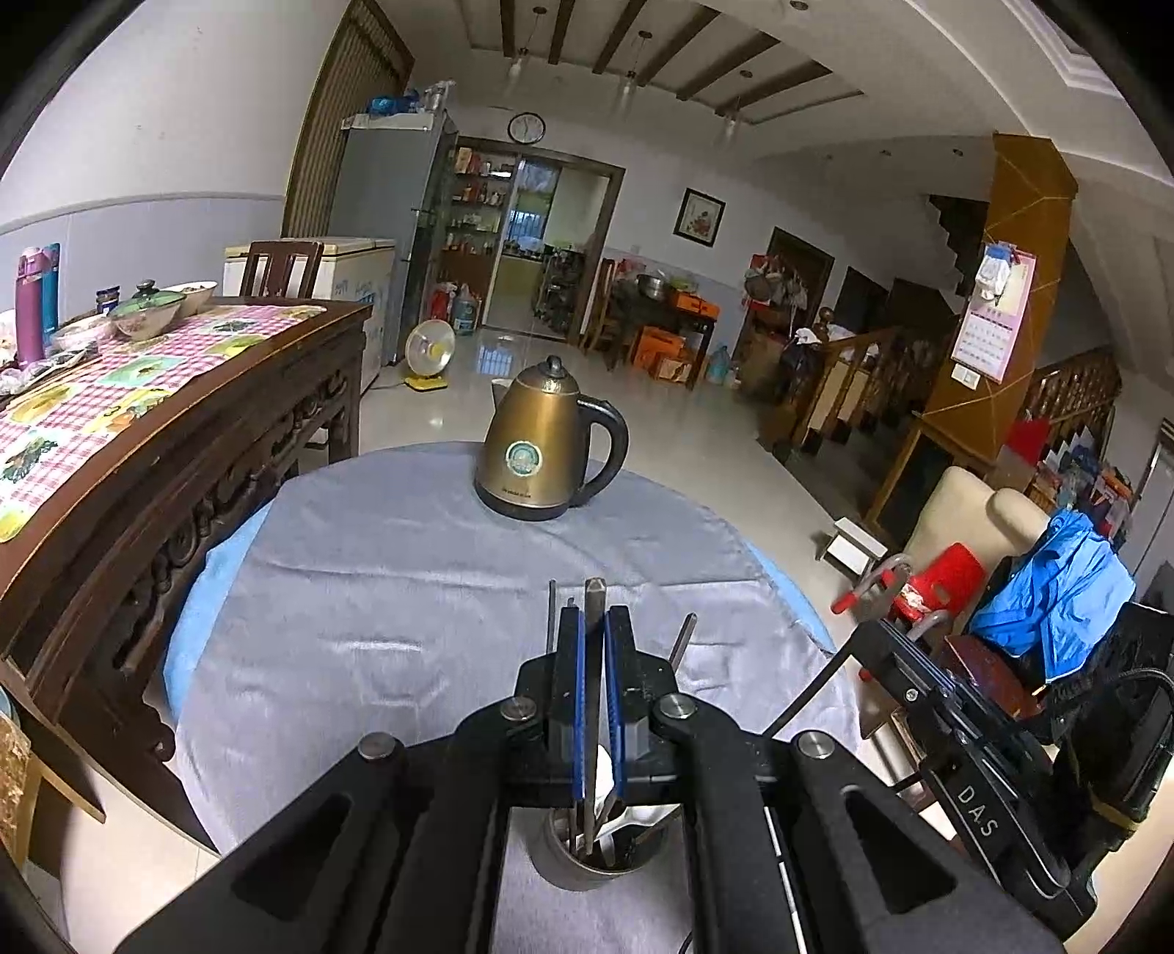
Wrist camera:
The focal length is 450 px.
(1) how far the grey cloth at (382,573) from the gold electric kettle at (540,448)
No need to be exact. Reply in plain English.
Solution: They're about 0.27 metres apart.
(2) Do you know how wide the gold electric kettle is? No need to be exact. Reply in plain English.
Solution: 0.21 metres
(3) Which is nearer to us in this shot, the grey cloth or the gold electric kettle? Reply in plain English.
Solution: It's the grey cloth.
